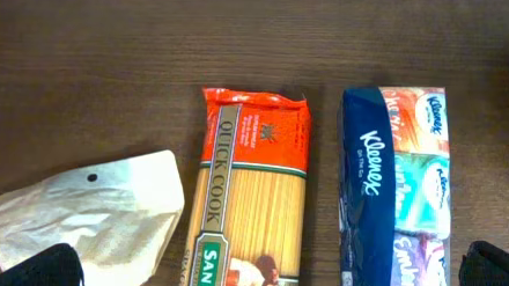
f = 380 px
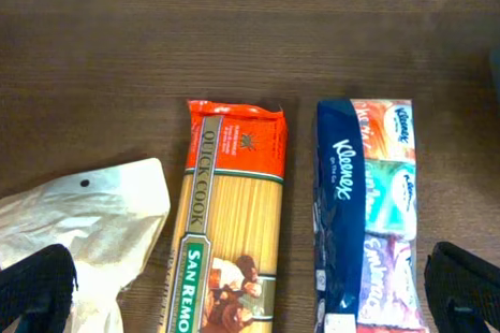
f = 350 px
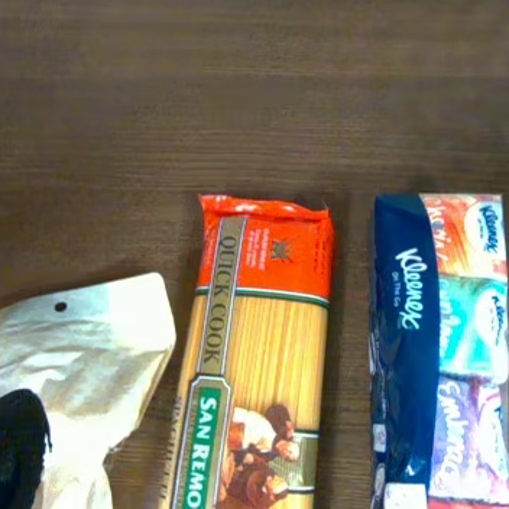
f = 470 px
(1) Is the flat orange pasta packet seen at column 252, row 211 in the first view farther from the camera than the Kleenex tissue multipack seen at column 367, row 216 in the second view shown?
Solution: Yep.
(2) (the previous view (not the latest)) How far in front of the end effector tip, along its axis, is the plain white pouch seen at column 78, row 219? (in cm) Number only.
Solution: 15.3
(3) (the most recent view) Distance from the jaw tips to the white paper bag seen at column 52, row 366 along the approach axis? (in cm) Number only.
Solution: 14.5
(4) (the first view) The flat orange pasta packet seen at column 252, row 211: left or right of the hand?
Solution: left
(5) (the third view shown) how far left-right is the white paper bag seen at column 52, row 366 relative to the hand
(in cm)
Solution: left: 14.2
